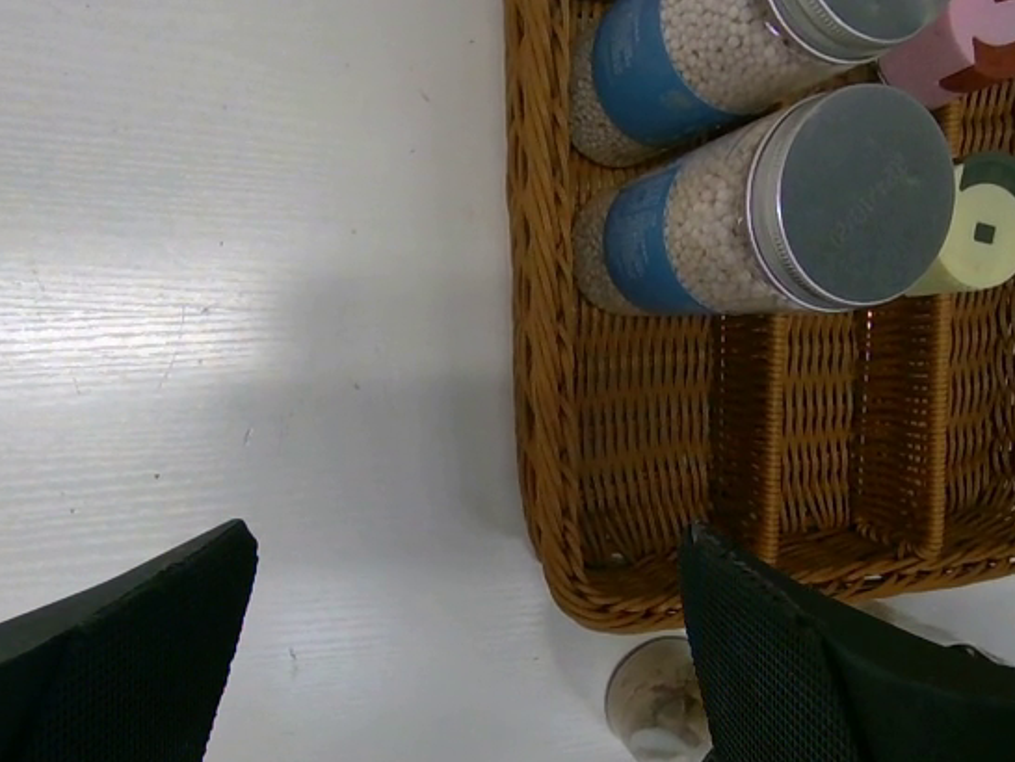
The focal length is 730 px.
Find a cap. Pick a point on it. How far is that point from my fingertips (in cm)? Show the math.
Where the fingertips would meet: at (460, 530), depth ≈ 14.9 cm
Cap: at (852, 173), depth ≈ 18.9 cm
Forward = object depth - fingertip depth = 18.9 - 14.9 = 4.0 cm
Right of the fingertips ≈ 10.0 cm
Down from the fingertips ≈ -8.8 cm
Straight-line distance = √(forward² + right² + down²) = √(4.0² + 10.0² + (-8.8)²) = 13.9 cm
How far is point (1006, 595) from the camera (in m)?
0.44
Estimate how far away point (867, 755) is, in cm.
7.1
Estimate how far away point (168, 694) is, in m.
0.11
